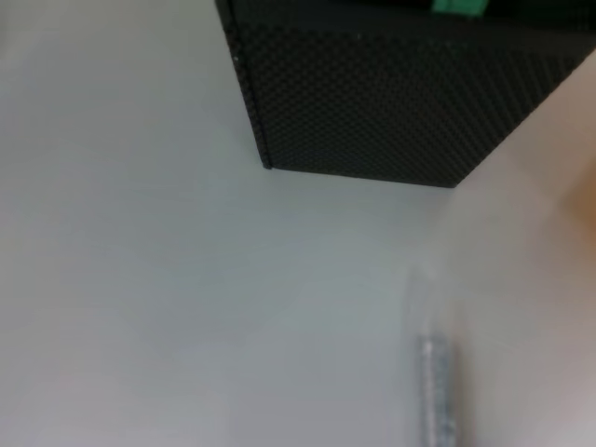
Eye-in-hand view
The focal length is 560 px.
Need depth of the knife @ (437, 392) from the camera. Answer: ~0.188 meters
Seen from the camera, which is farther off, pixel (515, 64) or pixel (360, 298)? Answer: Pixel (360, 298)
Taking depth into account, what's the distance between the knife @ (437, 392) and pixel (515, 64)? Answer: ~0.114 meters
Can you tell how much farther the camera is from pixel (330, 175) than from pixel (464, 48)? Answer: ~0.096 meters
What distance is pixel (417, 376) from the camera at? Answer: ~0.192 meters
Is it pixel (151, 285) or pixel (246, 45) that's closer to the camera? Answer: Pixel (246, 45)
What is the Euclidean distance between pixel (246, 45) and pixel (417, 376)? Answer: ~0.126 meters
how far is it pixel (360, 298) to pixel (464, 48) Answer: ~0.106 meters
